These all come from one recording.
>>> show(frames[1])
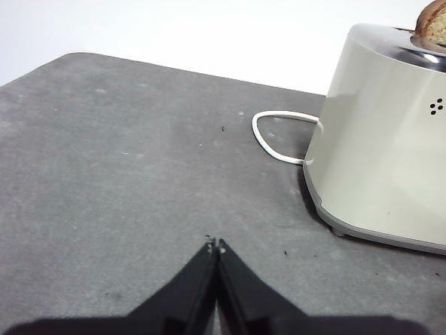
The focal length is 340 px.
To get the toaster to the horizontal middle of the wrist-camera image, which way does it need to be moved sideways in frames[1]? Left.
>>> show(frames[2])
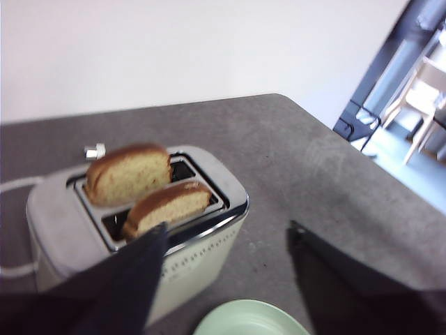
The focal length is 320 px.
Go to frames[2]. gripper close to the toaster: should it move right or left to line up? Left.
